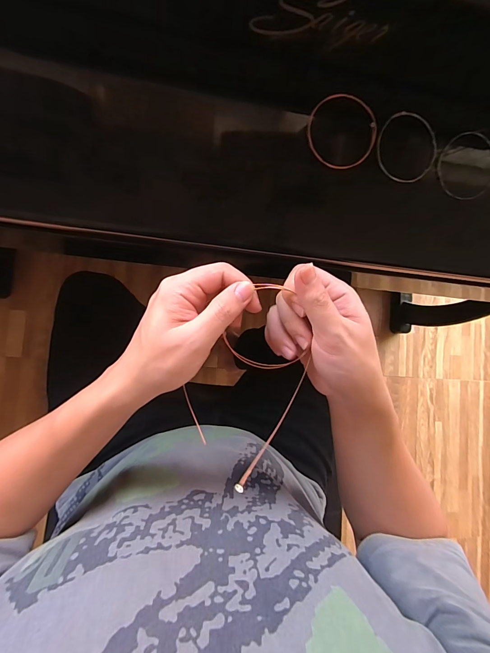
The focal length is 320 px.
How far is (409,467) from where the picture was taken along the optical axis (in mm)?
298

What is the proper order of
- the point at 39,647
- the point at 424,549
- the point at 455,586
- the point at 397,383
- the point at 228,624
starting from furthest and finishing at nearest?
the point at 397,383 → the point at 424,549 → the point at 455,586 → the point at 228,624 → the point at 39,647

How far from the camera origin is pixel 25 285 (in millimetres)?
1018

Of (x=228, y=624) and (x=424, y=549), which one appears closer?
(x=228, y=624)

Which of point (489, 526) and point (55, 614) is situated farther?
point (489, 526)

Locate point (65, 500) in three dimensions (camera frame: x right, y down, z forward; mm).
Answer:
(-240, 234, 428)

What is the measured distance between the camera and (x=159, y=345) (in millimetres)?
215

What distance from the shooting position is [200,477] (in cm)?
33.5

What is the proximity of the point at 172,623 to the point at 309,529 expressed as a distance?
0.431 ft

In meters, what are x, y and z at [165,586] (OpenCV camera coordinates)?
(-0.049, 0.163, 0.200)

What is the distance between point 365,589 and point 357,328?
0.590 ft

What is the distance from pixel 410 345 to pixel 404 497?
1.024 m

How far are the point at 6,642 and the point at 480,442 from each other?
149.9cm

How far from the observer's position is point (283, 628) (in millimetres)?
185

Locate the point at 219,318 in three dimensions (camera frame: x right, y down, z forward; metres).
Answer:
(-0.017, -0.005, 0.217)

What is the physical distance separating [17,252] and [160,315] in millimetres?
1039

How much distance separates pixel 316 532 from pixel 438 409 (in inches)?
45.83

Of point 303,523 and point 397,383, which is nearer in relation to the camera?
point 303,523

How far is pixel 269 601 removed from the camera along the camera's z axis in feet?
0.654

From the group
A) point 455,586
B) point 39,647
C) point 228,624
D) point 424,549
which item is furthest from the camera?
point 424,549

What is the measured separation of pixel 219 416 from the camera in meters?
0.519

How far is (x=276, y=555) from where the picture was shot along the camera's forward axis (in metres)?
0.234

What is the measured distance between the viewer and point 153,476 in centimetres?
32.2
